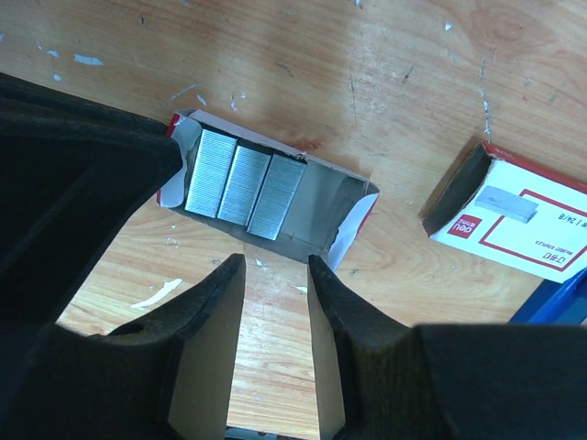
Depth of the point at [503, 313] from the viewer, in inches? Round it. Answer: 7 in.
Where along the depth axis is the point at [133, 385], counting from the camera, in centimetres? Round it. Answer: Depth: 5 cm.
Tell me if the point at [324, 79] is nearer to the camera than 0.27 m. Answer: Yes
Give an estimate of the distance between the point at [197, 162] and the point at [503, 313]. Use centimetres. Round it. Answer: It comes to 17 cm.
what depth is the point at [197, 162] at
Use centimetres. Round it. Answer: Its depth is about 13 cm.
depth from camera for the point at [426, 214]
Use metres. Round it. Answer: The camera is 0.15 m from the point at [426, 214].
